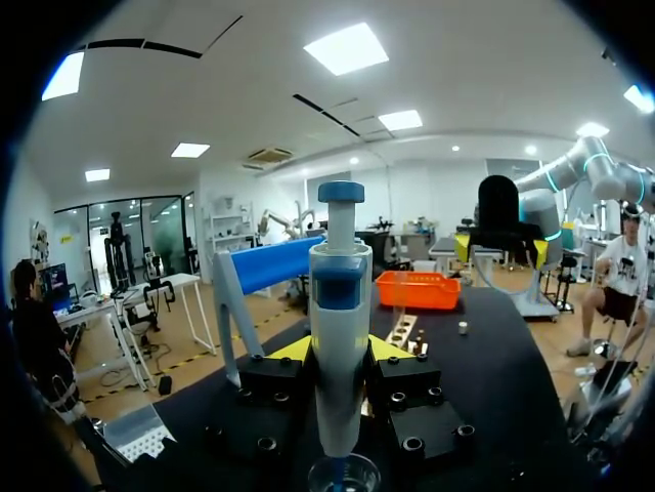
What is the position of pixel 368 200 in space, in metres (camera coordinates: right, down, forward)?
(0.820, -1.482, 5.599)

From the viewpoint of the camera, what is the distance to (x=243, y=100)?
189.6 cm

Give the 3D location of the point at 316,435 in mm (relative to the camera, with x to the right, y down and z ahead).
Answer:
(-32, 268, 244)

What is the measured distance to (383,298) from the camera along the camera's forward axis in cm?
74.1

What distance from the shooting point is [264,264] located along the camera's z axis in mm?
347

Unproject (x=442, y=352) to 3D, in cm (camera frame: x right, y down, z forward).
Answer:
(23.9, 21.9, 42.3)

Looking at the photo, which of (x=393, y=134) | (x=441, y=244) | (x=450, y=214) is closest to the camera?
(x=441, y=244)

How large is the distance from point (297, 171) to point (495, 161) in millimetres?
5141

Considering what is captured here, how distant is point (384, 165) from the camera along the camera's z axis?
5.187 meters

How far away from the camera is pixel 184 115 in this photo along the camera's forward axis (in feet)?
5.763

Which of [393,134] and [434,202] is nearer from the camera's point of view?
[393,134]

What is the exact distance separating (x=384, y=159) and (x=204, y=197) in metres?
4.263

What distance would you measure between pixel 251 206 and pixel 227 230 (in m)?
0.834

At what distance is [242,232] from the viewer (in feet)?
15.876

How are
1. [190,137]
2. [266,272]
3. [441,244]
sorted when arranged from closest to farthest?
[266,272] < [441,244] < [190,137]

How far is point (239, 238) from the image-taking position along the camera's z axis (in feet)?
15.442

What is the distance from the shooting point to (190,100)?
1528mm

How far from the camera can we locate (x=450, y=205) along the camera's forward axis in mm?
4600

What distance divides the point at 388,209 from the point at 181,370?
528.9 cm

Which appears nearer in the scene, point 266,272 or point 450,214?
point 266,272

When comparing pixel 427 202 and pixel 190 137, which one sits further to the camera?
pixel 427 202

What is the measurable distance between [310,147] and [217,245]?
9.477 ft

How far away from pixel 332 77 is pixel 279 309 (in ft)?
9.430
